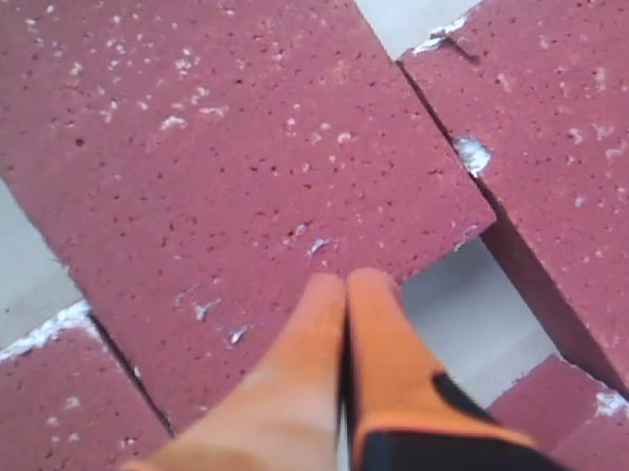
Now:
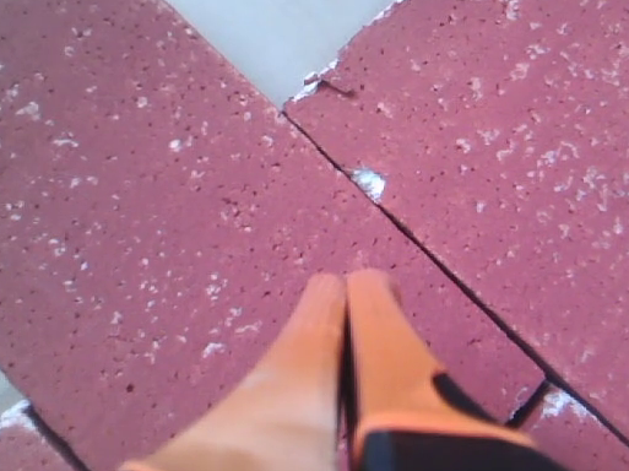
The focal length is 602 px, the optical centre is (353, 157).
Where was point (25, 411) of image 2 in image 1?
[88, 315]
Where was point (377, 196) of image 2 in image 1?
[478, 170]
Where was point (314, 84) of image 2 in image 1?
[438, 39]
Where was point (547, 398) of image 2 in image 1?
[601, 398]
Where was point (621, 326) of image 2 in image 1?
out of view
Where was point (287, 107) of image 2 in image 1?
[406, 58]
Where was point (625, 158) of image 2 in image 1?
out of view
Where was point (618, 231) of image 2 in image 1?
out of view
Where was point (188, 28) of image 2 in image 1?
out of view
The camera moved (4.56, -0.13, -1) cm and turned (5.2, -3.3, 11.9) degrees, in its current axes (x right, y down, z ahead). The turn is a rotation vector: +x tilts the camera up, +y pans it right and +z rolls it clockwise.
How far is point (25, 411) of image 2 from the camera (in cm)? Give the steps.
Match in image 1: (88, 315)
Lens distortion: small
Without the rotation = (88, 315) rotated by (-5.2, 3.3, -11.9) degrees = (164, 419)
Shift in x = 164 - 25 = 139 px
Pixels from centre = 164 - 353 = -189 px
Depth = (focal length * move right - pixels from centre * move ahead) / shift = (602 * 4.56 - (-189) * (-1)) / 139 = (2745.12 - 189) / 139 = 2556.12 / 139 = 18.4 cm
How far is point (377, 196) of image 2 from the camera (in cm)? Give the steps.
Match in image 1: (478, 170)
Lens distortion: small
Without the rotation = (478, 170) rotated by (-5.2, 3.3, -11.9) degrees = (521, 195)
Shift in x = 521 - 377 = 144 px
Pixels from centre = 521 - 353 = 168 px
Depth = (focal length * move right - pixels from centre * move ahead) / shift = (602 * 4.56 - 168 * (-1)) / 144 = (2745.12 - (-168)) / 144 = 2913.12 / 144 = 20.2 cm
